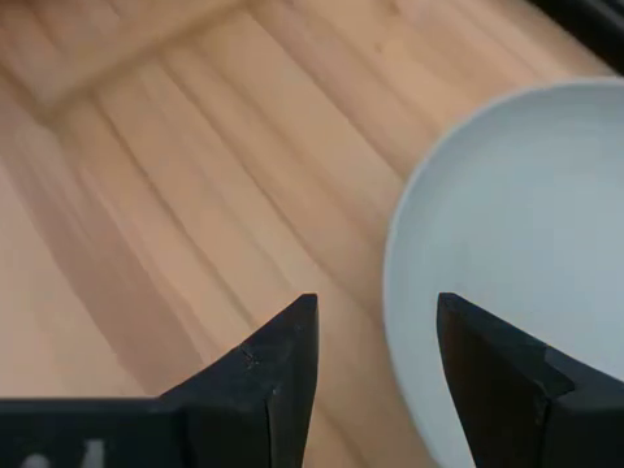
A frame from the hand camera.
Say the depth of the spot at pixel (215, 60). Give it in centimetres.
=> 23.0 centimetres
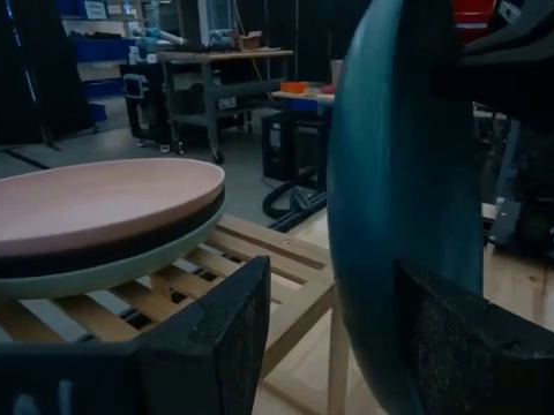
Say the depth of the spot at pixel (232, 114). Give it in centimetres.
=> 394.9 centimetres
